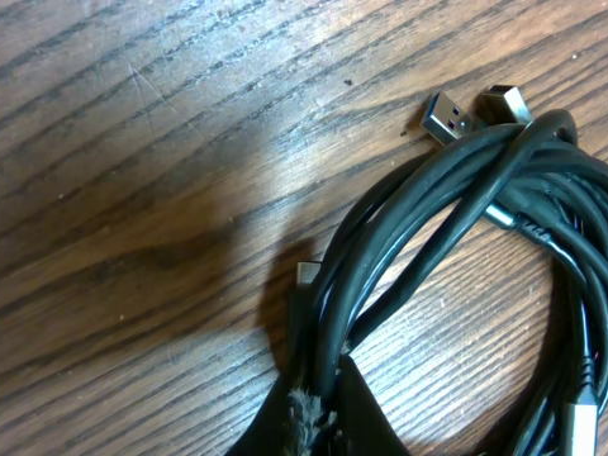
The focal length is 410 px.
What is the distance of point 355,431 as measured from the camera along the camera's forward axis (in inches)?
2.35

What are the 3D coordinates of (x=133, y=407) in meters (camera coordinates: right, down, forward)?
(-0.043, 0.046, 0.107)

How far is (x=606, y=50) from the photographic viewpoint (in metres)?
0.124

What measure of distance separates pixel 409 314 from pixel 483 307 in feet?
0.090

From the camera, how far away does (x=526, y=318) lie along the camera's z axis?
137 millimetres

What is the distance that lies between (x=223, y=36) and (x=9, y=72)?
0.144 feet

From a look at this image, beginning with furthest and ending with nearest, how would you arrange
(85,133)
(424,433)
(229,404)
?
(424,433), (229,404), (85,133)

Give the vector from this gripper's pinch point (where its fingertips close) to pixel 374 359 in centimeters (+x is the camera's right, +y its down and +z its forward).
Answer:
(1.6, 0.6, 2.8)

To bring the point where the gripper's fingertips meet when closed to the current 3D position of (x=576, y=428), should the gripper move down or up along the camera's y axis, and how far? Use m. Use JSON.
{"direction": "down", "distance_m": 0.034}

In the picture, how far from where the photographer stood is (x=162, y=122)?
0.095 meters

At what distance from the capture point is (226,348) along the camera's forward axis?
11.0 centimetres

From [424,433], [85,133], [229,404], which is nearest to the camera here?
[85,133]

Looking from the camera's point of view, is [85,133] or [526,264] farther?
[526,264]

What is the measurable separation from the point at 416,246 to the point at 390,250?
0.107ft

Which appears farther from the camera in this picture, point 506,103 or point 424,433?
point 424,433

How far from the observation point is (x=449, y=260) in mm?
124

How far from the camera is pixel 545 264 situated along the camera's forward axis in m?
0.135

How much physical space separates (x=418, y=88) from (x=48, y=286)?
0.103 meters

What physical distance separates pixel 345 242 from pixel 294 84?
41 millimetres

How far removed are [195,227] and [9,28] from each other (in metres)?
0.054

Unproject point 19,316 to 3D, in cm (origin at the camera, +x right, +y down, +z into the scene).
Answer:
(-6.3, 2.0, 9.5)

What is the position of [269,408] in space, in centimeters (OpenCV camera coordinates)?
(-0.6, 2.9, 6.7)

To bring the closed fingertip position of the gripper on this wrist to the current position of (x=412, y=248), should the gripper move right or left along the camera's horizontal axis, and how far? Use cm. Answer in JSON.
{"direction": "right", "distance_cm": 2.6}

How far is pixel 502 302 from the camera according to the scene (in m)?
0.133

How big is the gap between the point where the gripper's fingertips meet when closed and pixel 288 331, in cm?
1.9

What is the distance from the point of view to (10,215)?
91 millimetres
